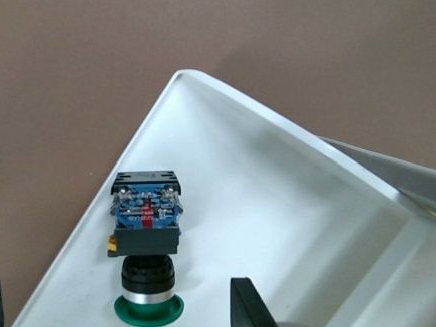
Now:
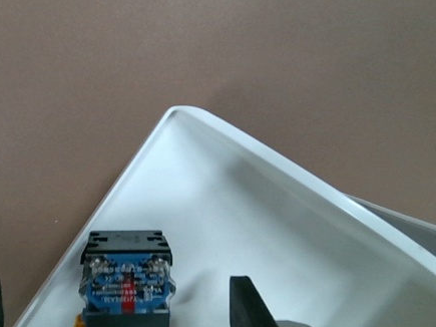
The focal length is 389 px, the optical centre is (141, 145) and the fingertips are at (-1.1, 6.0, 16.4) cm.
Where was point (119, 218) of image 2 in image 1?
[141, 162]
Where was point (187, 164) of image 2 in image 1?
[195, 117]
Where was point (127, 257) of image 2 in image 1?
[146, 186]
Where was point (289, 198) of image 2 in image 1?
[279, 142]
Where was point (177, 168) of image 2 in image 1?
[186, 121]
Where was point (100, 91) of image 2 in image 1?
[123, 62]
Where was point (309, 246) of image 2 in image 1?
[297, 181]
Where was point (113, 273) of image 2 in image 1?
[135, 199]
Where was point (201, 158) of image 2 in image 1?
[206, 113]
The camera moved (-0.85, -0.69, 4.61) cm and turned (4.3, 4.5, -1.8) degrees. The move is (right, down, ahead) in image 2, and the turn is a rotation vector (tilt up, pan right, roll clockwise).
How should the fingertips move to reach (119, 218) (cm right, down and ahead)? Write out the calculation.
Match in image 1: (141, 162)
Lens distortion: small
Without the rotation = (141, 162) rotated by (-4.3, -4.5, 1.8) degrees = (109, 191)
Shift in y = 191 - 218 = -27 px
Pixels from centre = 191 - 145 = 46 px
Depth = (focal length · move down - pixels from centre · move ahead) / shift = (389 · (-0.69) - 46 · 4.61) / (-27) = (-268.41 - 212.06) / (-27) = -480.47 / (-27) = 17.8 cm
Right of the camera = (x - centre x) · depth / focal length = (119 - 141) · 17.8 / 389 = -1.0 cm
Down from the camera = (y - centre y) · depth / focal length = (218 - 145) · 17.8 / 389 = 3.3 cm
From the fingertips = (right, down, depth) - fingertips = (-1.0, 3.3, 17.8) - (-1.1, 6.0, 16.4) = (0.1, -2.7, 1.4) cm
If I closed now, would that point be between the fingertips? no
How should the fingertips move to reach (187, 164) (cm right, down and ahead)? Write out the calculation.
Match in image 1: (195, 117)
Lens distortion: small
Without the rotation = (195, 117) rotated by (-4.3, -4.5, 1.8) degrees = (164, 148)
Shift in x = 164 - 187 = -23 px
Pixels from centre = 164 - 141 = 23 px
Depth = (focal length · move right - pixels from centre · move ahead) / shift = (389 · (-0.85) - 23 · 4.61) / (-23) = (-330.65 - 106.03) / (-23) = -436.68 / (-23) = 19.0 cm
Right of the camera = (x - centre x) · depth / focal length = (187 - 141) · 19.0 / 389 = 2.2 cm
Down from the camera = (y - centre y) · depth / focal length = (164 - 145) · 19.0 / 389 = 0.9 cm
From the fingertips = (right, down, depth) - fingertips = (2.2, 0.9, 19.0) - (-1.1, 6.0, 16.4) = (3.3, -5.1, 2.6) cm
If I closed now, would that point be between the fingertips? no
